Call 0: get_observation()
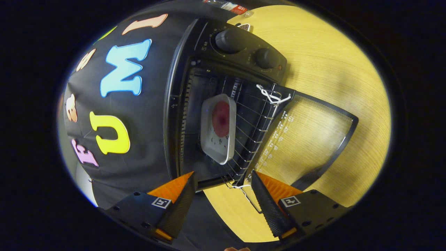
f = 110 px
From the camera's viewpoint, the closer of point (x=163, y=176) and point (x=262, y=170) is point (x=262, y=170).
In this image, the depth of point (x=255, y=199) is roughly 23 centimetres.
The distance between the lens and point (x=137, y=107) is 44 centimetres.
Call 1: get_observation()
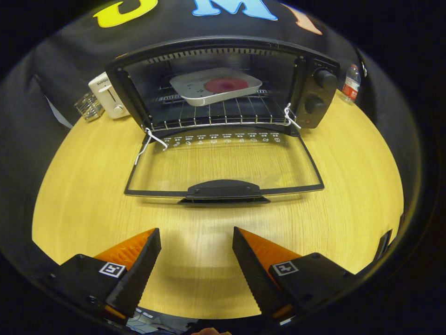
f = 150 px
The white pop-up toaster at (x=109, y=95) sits 24 centimetres from the camera.
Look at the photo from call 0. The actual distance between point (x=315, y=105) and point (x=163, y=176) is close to 91 centimetres.
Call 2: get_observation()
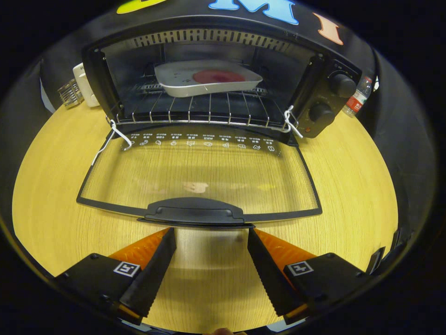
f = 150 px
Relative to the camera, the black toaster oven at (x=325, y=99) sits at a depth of 14 centimetres.
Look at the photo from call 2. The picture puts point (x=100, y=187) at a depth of 14 centimetres.
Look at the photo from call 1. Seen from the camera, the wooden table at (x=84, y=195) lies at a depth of 19 centimetres.
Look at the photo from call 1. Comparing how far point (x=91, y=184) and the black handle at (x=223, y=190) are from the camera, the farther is point (x=91, y=184).
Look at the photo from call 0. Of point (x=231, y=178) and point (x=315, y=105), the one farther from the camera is point (x=231, y=178).
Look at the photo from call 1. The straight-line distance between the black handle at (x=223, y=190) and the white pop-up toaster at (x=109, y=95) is 37 centimetres.
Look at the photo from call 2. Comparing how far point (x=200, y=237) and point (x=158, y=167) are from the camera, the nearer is point (x=200, y=237).
